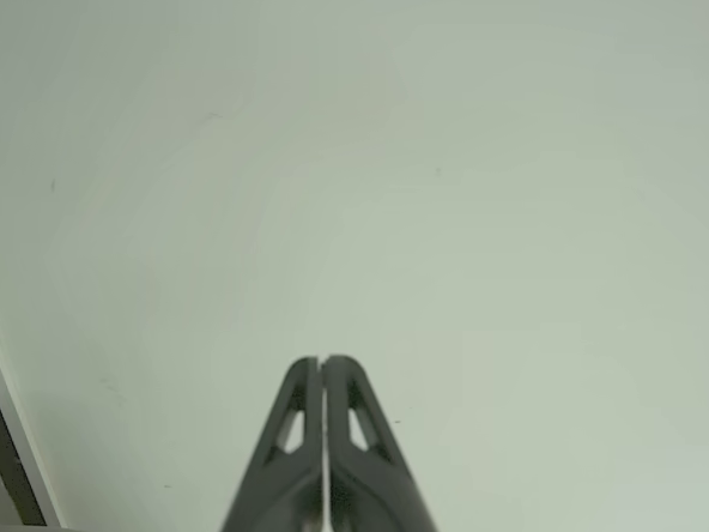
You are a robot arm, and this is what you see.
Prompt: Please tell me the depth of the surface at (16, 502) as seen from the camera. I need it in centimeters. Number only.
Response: 84.6

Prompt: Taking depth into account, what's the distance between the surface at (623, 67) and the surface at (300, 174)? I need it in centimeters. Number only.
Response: 33.0

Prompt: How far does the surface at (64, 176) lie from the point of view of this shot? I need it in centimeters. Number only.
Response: 62.9

